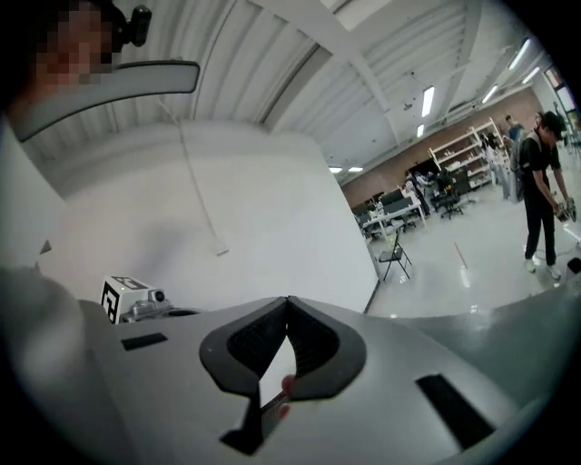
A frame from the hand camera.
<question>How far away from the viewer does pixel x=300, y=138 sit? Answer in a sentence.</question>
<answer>Pixel x=300, y=138 sits about 192.8 centimetres away.</answer>
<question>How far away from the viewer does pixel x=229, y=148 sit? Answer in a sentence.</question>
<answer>Pixel x=229, y=148 sits about 112.4 centimetres away.</answer>
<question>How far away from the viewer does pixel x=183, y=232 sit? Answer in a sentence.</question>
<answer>Pixel x=183, y=232 sits about 75.8 centimetres away.</answer>
